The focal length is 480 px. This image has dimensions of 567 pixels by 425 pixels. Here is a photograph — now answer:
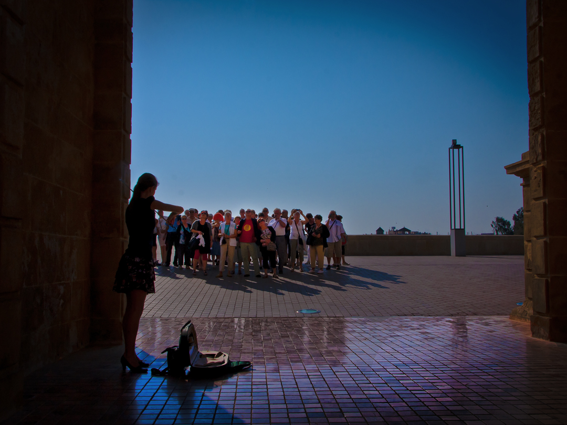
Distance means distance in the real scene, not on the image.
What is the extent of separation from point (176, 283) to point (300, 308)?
4547 millimetres

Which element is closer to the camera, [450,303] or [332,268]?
[450,303]

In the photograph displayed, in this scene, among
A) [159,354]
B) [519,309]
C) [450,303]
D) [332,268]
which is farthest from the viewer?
[332,268]

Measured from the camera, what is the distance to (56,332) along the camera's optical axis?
564 centimetres

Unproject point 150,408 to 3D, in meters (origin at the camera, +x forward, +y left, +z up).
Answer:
(3.92, 1.08, -1.60)

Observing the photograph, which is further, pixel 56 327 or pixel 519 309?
pixel 519 309

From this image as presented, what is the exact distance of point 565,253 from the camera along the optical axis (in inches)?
267

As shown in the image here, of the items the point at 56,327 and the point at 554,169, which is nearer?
the point at 56,327

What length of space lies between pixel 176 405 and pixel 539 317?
545cm

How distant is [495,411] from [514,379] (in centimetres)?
110

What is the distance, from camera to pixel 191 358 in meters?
4.95

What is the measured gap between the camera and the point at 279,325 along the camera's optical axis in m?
7.97

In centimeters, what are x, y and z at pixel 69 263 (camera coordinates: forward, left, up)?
(601, 267, -64)

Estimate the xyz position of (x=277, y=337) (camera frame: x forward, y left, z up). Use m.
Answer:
(6.90, 0.09, -1.79)

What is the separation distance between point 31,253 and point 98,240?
1.64 metres

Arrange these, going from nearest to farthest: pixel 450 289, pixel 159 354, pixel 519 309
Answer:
pixel 159 354, pixel 519 309, pixel 450 289

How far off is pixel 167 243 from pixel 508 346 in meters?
12.0

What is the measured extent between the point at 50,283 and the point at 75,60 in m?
2.87

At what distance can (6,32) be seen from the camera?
379 centimetres

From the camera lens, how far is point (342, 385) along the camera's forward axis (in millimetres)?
4511

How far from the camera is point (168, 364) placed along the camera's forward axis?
197 inches

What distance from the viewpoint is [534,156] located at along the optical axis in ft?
23.4

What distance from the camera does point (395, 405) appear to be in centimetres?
400
